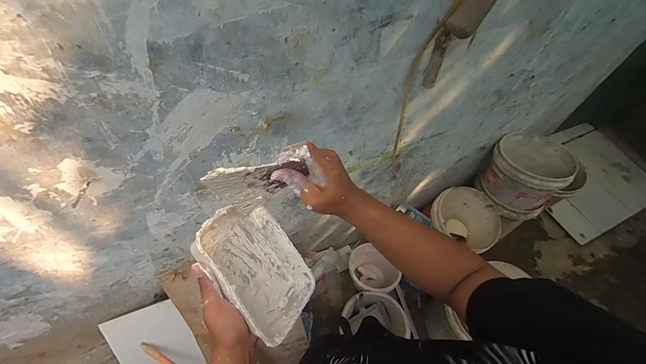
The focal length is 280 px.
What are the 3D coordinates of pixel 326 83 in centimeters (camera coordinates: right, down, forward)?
(0.8, -21.5, 61.0)

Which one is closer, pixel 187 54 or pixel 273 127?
pixel 187 54

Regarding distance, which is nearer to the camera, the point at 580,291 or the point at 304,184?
the point at 304,184

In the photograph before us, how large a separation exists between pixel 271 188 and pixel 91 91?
0.318 metres

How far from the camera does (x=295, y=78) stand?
564 millimetres

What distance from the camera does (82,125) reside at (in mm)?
452

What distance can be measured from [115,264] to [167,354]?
20.35 inches

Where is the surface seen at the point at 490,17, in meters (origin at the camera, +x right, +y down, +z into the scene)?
(0.424, -0.414, 0.709)

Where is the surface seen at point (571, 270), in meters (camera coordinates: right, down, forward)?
(1.570, 0.556, 1.773)

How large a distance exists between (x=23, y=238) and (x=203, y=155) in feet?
1.300

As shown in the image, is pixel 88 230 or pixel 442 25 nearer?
pixel 442 25

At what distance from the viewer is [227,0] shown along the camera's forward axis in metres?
0.405

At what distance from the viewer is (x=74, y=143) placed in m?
0.470

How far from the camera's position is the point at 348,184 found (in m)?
0.373

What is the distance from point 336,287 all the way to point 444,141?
0.930 meters

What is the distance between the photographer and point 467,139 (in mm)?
1251

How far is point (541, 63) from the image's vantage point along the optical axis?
100.3 cm

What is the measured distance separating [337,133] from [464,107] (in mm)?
533

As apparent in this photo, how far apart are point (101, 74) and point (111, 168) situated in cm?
20.4

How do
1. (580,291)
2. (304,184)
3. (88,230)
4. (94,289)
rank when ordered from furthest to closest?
1. (580,291)
2. (94,289)
3. (88,230)
4. (304,184)

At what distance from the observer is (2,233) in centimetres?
54.5

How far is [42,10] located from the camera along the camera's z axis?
0.327 metres

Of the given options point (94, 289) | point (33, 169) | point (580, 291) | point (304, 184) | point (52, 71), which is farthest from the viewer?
point (580, 291)
